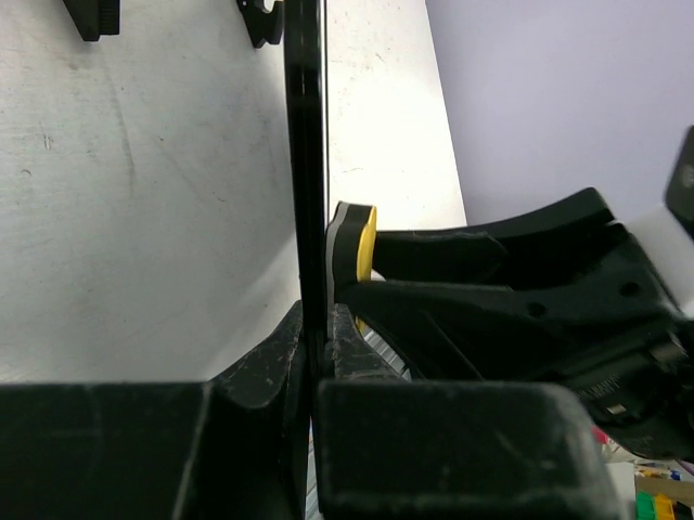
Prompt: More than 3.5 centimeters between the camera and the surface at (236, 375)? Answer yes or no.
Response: Yes.

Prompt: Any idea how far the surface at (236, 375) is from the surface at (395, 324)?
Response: Approx. 11.3 centimeters.

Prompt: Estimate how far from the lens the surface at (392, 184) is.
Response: Approx. 53.2 centimeters.

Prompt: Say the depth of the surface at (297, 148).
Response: Approx. 8.4 centimeters.

